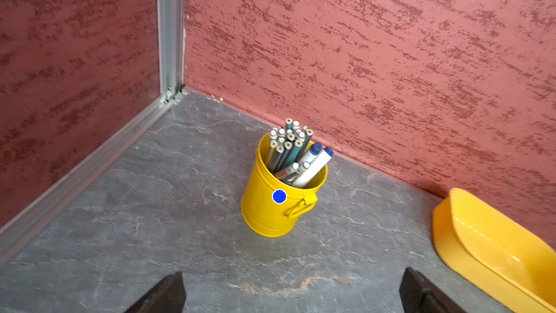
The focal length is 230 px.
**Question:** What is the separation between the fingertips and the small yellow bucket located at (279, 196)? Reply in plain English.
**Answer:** Measured at the fingertips, my distance to the small yellow bucket located at (279, 196) is 0.18 m.

